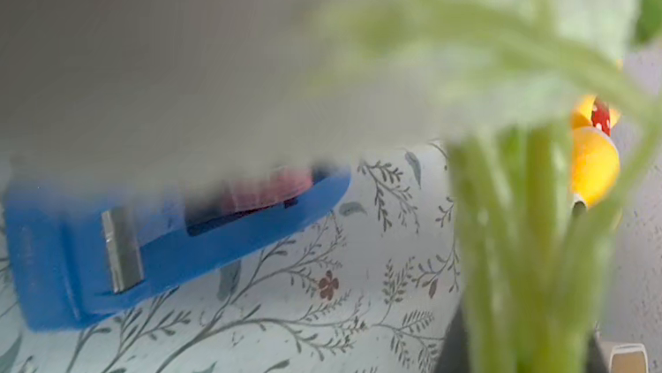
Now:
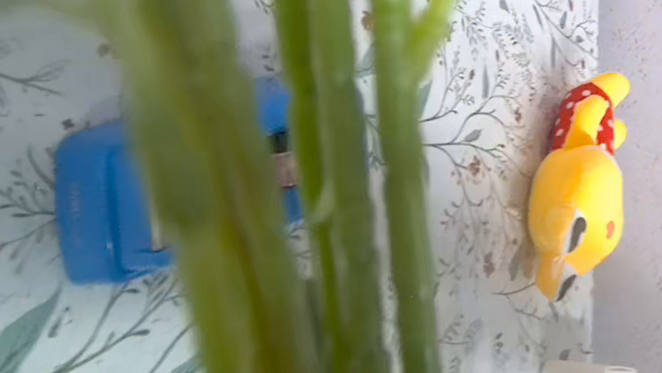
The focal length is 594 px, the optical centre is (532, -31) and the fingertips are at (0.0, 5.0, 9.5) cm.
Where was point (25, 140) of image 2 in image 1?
out of view
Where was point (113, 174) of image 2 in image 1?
[67, 215]
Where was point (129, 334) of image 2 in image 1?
out of view
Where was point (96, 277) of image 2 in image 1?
[58, 324]
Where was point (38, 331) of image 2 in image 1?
out of view
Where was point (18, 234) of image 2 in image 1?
out of view
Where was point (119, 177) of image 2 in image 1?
[74, 217]
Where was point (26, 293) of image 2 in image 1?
out of view
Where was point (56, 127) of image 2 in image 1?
[2, 167]
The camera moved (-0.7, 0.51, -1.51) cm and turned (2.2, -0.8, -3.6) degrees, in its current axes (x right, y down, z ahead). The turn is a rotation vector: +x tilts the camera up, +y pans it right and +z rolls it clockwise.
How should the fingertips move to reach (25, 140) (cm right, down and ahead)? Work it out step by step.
In image 1: out of view, so can't triangulate
Estimated depth: about 20.2 cm
Right of the camera: about -17.3 cm
Down from the camera: about 5.5 cm
Offset = (right, down, depth) - fingertips = (-17.3, 5.5, 20.2) - (0.0, 5.0, 9.5) = (-17.3, 0.5, 10.7) cm
Would the fingertips close on that exact spot? no
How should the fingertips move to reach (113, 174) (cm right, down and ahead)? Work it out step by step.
In image 1: (67, 215)
Lens distortion: small
With the camera's turn undone = (67, 215) rotated by (-2.2, 0.8, 3.6) degrees = (58, 209)
Disparity in x = 58 - 113 = -55 px
Pixels from centre = 58 - 532 = -474 px
Depth = (focal length * move right - pixels from centre * move ahead) / disparity = (594 * (-0.7) - (-474) * (-1.51)) / (-55) = (-415.8 - 715.74) / (-55) = -1131.54 / (-55) = 20.6 cm
Right of the camera: about -14.5 cm
Down from the camera: about 6.6 cm
Offset = (right, down, depth) - fingertips = (-14.5, 6.6, 20.6) - (0.0, 5.0, 9.5) = (-14.5, 1.6, 11.1) cm
Would the fingertips close on that exact spot? no
